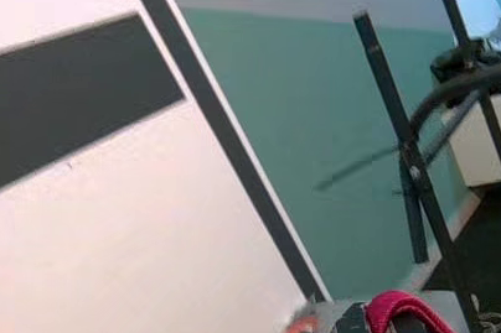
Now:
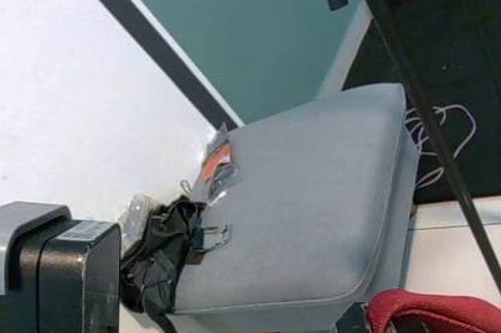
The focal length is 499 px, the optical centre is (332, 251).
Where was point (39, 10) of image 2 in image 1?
[198, 188]
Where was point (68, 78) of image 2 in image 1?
[202, 239]
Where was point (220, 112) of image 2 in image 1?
[312, 283]
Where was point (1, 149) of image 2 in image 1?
[135, 284]
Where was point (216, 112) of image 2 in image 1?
[309, 282]
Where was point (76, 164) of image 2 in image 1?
[186, 306]
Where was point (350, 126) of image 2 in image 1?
hidden
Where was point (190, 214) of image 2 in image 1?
out of view
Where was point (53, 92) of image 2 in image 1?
[188, 247]
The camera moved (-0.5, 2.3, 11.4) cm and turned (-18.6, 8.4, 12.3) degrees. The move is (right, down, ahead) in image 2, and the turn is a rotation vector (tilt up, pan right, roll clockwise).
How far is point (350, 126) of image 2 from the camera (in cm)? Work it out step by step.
In image 1: hidden, so can't triangulate
Estimated depth: about 95.2 cm
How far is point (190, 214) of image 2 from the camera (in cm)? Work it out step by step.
In image 1: out of view, so can't triangulate
Estimated depth: about 100.3 cm
